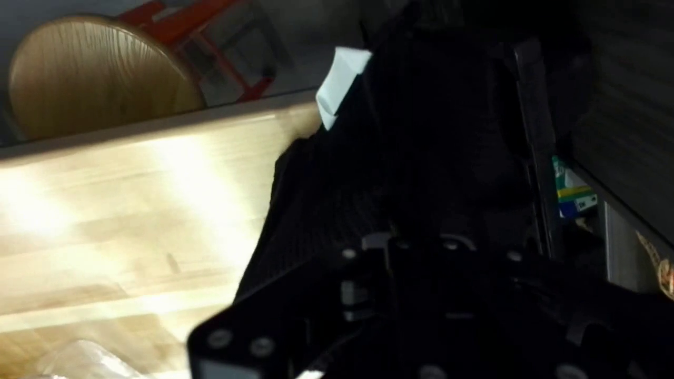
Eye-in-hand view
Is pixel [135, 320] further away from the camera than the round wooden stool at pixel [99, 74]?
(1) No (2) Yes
(1) No
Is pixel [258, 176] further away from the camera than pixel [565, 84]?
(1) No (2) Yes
(1) No
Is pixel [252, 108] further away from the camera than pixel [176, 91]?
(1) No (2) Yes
(1) No
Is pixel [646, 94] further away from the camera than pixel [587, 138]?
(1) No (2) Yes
(1) No
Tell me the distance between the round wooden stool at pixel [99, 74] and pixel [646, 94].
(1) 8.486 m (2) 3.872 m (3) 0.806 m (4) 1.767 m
(3) 0.806 m
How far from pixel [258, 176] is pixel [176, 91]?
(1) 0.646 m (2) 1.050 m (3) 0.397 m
(3) 0.397 m
